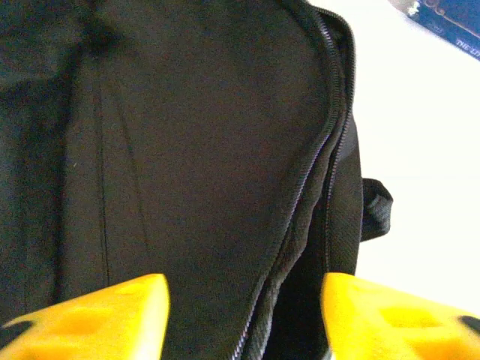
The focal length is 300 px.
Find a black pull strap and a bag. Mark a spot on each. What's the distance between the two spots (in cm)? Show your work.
Black pull strap: at (377, 198), depth ~ 18.1 cm
Bag: at (178, 144), depth ~ 18.2 cm
Offset in the image plane ~ 12.7 cm
Depth offset = 18.2 - 18.1 = 0.1 cm
Straight-line distance = sqrt(offset in the image plane**2 + depth offset**2) = sqrt(12.7**2 + 0.1**2) = 12.7 cm
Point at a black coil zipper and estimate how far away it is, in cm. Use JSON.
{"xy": [331, 54], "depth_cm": 14.8}
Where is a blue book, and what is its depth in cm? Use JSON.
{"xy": [454, 19], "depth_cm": 21.6}
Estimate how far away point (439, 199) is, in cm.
20.5
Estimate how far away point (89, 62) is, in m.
0.200
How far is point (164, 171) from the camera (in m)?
0.181
